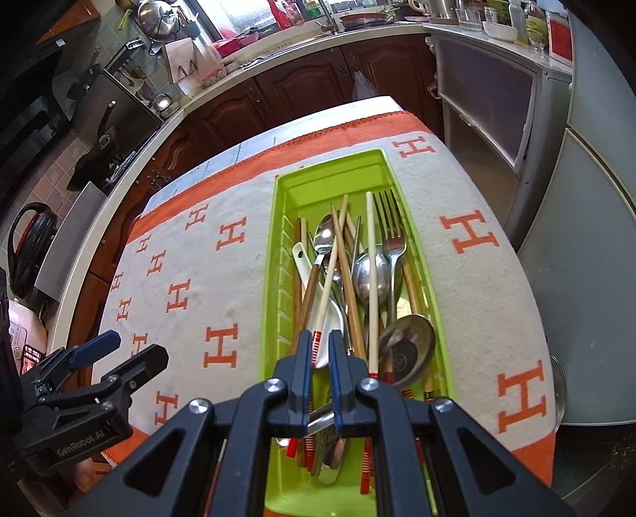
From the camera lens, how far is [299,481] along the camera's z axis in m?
0.135

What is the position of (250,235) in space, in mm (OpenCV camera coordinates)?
(-84, -48, 290)

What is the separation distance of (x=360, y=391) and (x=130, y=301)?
439mm

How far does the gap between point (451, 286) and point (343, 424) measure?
155mm

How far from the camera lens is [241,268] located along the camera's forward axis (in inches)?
10.52

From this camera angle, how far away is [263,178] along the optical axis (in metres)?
0.343

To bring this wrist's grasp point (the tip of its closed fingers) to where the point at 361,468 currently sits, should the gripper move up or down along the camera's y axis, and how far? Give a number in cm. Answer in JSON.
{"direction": "down", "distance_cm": 10.4}

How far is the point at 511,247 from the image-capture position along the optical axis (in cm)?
17.8

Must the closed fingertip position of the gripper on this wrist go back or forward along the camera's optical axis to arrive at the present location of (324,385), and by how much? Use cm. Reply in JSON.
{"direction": "forward", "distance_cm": 4.7}

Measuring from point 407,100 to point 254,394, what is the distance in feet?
3.802

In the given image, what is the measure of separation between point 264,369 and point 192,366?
13.5 centimetres

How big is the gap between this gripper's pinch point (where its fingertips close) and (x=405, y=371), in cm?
6.3

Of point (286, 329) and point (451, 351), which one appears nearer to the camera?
point (451, 351)

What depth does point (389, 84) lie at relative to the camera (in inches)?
29.68

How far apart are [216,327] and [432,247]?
0.230 meters

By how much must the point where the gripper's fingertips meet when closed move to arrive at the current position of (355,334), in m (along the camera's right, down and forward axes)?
(0.024, 0.004, 0.031)

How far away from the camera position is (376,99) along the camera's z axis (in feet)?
1.272

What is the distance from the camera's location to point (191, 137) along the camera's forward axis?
84.8 cm

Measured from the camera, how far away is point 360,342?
0.513 feet

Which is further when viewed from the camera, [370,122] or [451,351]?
[370,122]

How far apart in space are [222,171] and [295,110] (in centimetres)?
67.8

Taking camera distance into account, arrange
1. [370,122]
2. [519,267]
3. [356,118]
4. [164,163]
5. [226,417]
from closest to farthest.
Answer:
[226,417] < [519,267] < [370,122] < [356,118] < [164,163]

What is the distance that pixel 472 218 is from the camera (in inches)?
7.76

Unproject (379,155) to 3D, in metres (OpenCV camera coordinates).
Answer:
(0.062, -0.122, 0.225)

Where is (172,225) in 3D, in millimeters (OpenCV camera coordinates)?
(-276, -93, 393)

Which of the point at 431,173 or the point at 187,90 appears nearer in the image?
the point at 431,173

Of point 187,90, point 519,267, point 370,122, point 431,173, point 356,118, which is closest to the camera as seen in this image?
point 519,267
